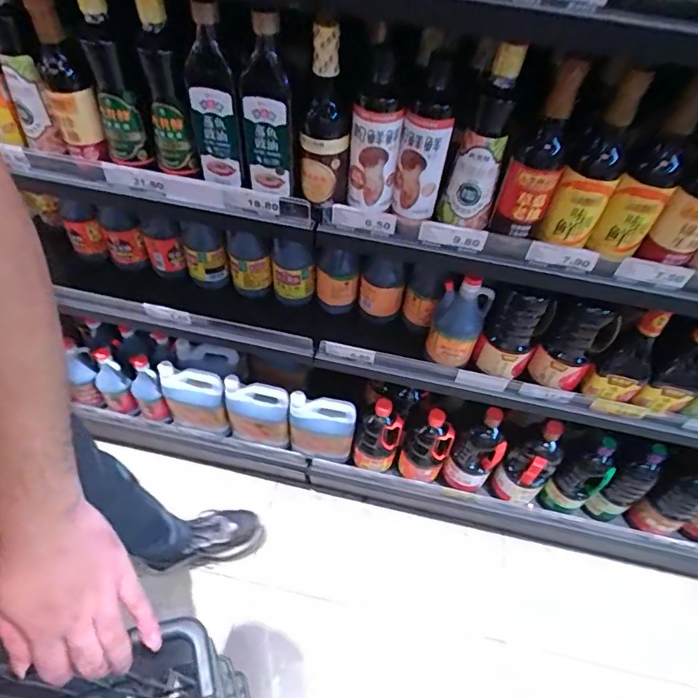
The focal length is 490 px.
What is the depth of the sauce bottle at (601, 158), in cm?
60.1
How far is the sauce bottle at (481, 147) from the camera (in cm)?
60.6
